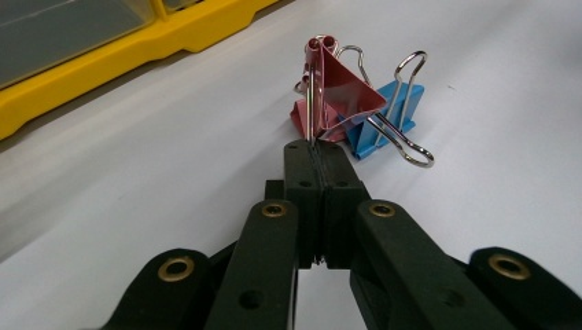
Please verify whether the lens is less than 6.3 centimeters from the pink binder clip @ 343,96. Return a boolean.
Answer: false
